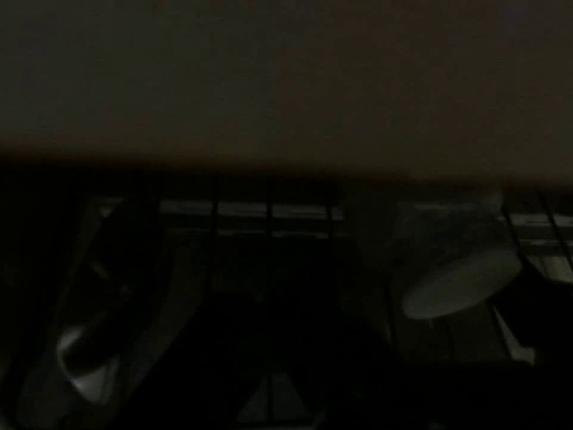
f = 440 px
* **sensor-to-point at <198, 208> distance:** 19.1 cm
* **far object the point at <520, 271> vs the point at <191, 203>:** the point at <191, 203>
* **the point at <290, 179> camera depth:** 19.6 cm
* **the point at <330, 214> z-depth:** 19.9 cm
